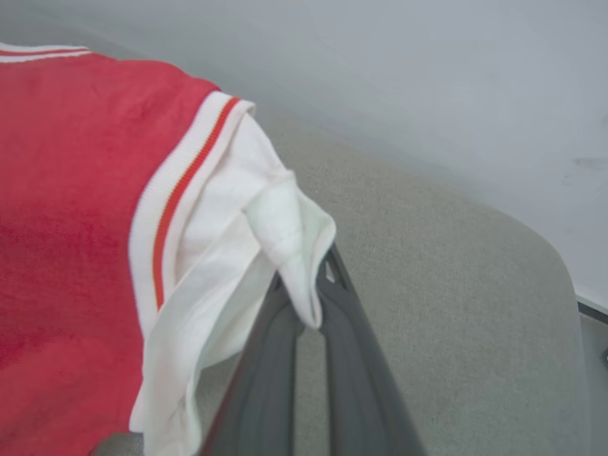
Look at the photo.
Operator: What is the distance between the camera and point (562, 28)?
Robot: 34.3 centimetres.
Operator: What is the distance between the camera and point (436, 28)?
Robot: 39.2 centimetres.
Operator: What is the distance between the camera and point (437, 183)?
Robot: 40.3 centimetres.
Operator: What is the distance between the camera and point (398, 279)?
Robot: 30.5 centimetres.
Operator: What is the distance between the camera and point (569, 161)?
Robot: 47.0 centimetres.
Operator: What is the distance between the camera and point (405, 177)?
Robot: 38.7 centimetres.
